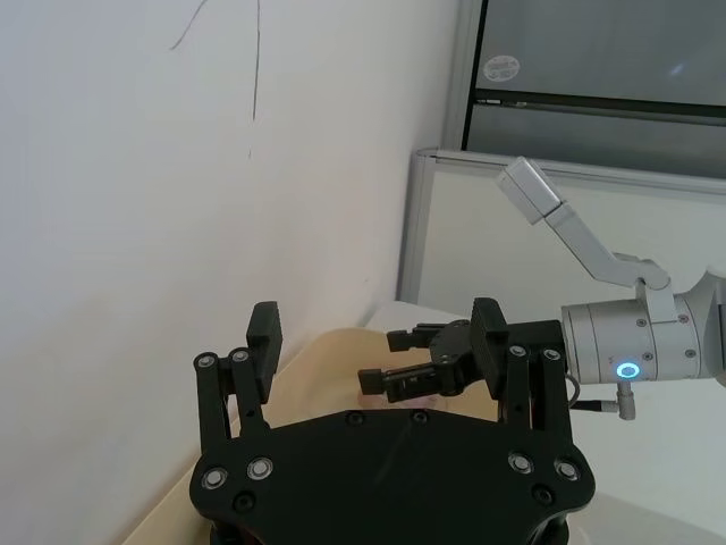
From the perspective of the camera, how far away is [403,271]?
0.837m

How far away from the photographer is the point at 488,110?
0.849 meters

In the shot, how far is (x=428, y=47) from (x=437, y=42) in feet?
0.188

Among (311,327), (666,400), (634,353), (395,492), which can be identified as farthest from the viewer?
(666,400)

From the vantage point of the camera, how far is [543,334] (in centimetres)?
31.7

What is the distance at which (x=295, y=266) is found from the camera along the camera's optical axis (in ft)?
1.392

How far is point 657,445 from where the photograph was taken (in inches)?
26.06

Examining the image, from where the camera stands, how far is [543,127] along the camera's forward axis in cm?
82.6

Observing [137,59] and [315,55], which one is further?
[315,55]

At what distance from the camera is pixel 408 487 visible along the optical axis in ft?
0.360

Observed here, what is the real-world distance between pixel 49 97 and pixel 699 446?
839mm

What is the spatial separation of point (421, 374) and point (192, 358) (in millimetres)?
163

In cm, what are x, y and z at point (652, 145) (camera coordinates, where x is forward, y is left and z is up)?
(77.8, -51.2, 22.6)

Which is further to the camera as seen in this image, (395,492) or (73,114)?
(73,114)

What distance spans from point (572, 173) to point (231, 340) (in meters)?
0.581

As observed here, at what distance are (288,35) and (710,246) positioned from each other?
2.254 feet

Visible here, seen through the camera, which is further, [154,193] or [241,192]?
[241,192]

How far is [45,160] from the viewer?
0.595ft

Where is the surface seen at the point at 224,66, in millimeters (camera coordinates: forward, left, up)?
(267, 83, 125)

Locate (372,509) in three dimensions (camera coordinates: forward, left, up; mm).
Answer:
(105, -3, -56)

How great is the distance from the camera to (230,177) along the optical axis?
30.0cm

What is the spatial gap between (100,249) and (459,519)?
0.201 metres

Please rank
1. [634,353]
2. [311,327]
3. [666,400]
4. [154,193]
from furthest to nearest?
[666,400] → [311,327] → [634,353] → [154,193]
